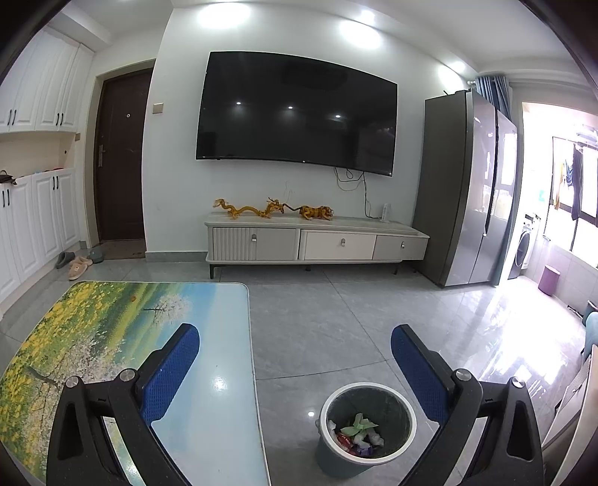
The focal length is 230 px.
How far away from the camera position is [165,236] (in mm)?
1654

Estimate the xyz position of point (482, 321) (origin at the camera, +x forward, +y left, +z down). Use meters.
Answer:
(1.244, -1.395, 0.456)

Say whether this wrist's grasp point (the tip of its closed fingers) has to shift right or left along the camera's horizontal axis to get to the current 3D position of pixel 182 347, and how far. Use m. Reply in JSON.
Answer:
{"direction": "left", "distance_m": 0.054}

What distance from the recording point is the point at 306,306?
1361mm

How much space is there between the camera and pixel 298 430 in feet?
2.050

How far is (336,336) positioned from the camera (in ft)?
3.683

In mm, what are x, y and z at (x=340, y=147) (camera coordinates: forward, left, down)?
(1605, -347, -873)

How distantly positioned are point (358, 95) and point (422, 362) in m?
1.978

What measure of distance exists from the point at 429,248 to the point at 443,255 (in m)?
0.180

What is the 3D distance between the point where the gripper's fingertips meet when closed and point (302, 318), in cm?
115.3

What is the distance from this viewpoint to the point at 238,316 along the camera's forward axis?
18.79 inches

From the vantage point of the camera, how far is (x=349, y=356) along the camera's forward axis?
99.5 centimetres

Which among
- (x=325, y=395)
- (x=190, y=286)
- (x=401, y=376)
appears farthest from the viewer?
(x=401, y=376)

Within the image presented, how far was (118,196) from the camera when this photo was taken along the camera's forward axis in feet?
6.334

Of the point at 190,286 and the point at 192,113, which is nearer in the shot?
the point at 190,286

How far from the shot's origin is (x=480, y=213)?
4.791 ft

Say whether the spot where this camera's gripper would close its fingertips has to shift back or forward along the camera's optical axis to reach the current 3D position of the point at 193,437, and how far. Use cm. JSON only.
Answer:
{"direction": "forward", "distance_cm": 8.3}

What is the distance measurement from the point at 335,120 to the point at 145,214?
1.665m

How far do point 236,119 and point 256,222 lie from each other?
0.772 meters

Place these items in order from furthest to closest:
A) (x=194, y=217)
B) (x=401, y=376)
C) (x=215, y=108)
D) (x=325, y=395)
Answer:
(x=194, y=217) > (x=215, y=108) > (x=401, y=376) > (x=325, y=395)

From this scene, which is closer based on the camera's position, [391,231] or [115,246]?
[391,231]

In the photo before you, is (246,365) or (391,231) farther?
(391,231)

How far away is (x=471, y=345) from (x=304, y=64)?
225.6 centimetres

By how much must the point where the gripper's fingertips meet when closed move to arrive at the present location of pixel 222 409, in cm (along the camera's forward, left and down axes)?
(13.6, 10.4, 17.6)

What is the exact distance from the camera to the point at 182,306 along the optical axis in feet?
1.576

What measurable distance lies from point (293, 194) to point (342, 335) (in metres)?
1.106

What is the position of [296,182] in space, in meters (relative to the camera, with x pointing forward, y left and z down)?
(1.700, -0.009, -0.598)
